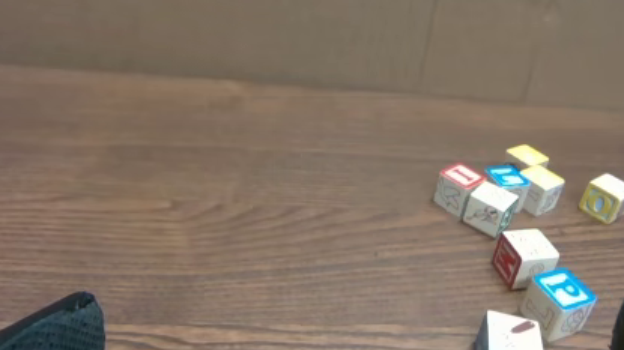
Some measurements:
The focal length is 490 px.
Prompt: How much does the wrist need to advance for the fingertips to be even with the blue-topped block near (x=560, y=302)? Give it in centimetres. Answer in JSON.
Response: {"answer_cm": 15}

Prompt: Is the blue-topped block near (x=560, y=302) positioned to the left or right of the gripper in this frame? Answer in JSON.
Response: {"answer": "right"}

